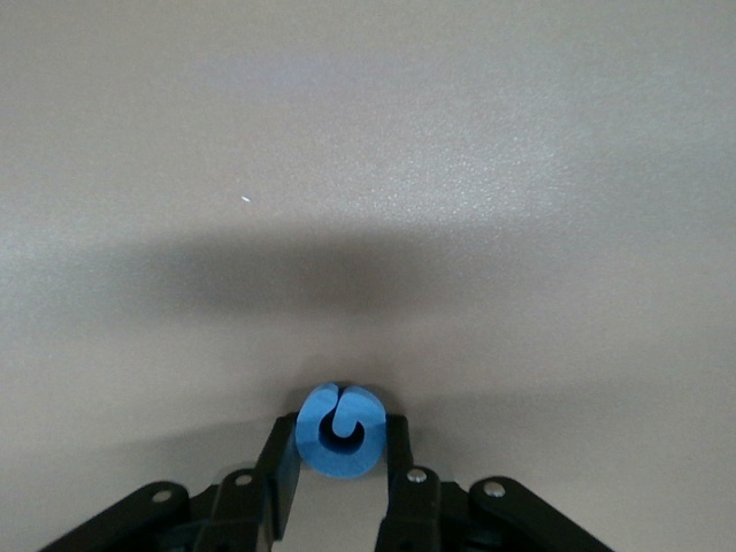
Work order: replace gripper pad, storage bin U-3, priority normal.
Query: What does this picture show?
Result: A black two-fingered gripper holds a round blue piece with a curled slot in it, above a plain greyish-beige surface.
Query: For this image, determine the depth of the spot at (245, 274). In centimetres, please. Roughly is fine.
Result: 15 centimetres
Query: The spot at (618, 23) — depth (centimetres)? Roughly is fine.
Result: 14 centimetres
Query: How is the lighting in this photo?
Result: It's rather dim and uneven, with soft shadows and a faint glare on the surface.
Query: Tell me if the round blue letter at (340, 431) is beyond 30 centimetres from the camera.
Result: Nope
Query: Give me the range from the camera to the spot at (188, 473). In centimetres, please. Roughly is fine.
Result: 16 centimetres
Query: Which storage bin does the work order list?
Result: Bin U-3
